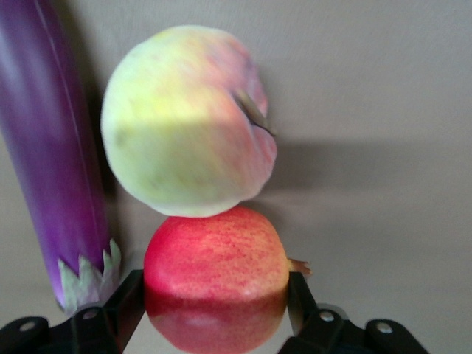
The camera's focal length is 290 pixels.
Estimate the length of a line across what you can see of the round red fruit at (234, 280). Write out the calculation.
Physical span ≈ 6.6 cm
Edges: (144, 280), (287, 280)
Apparent span = 287 − 144 = 143 px
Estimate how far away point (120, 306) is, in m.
0.121
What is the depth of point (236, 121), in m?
0.106
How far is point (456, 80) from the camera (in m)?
0.160
